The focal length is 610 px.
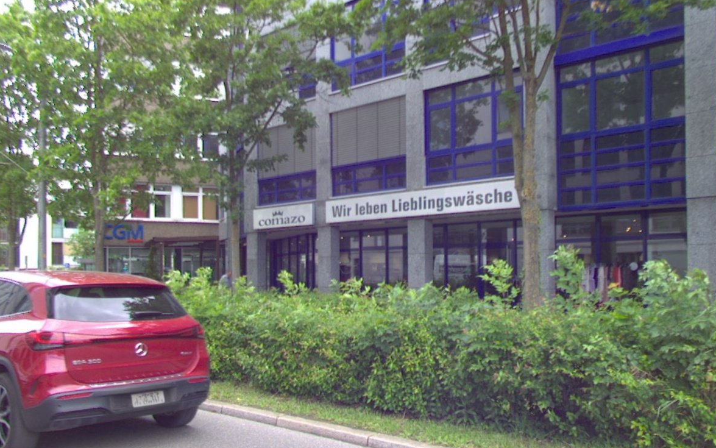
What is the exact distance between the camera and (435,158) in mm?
17839

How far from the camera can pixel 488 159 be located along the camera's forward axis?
16.6 m

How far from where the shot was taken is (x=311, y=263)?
24289 millimetres

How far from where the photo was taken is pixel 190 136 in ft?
54.7

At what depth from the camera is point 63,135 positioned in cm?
2485

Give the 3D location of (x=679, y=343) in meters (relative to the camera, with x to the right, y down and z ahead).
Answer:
(2.51, 0.91, 4.74)

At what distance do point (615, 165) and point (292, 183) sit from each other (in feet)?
35.7

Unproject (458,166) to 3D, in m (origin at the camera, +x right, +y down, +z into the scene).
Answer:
(2.83, -1.56, 17.31)

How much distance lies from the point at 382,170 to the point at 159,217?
21224 mm

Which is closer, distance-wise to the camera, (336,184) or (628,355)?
(628,355)

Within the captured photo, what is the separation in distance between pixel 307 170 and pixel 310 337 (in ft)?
48.3

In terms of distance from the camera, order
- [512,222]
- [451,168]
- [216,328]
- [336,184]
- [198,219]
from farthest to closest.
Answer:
1. [198,219]
2. [336,184]
3. [512,222]
4. [451,168]
5. [216,328]

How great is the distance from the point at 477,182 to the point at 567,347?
39.6 ft

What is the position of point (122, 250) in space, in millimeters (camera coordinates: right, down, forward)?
(-12351, 1339, 31577)

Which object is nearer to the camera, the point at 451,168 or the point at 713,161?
the point at 713,161

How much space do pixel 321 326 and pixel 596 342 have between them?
10.2 ft

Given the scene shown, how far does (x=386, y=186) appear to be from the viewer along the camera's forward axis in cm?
1906

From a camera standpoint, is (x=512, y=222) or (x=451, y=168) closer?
(x=451, y=168)

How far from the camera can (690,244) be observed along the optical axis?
16.1 m

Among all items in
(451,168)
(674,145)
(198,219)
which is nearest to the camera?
(674,145)

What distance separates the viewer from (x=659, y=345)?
4773 mm

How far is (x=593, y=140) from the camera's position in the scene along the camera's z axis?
15430mm

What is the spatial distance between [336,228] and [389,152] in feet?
10.6
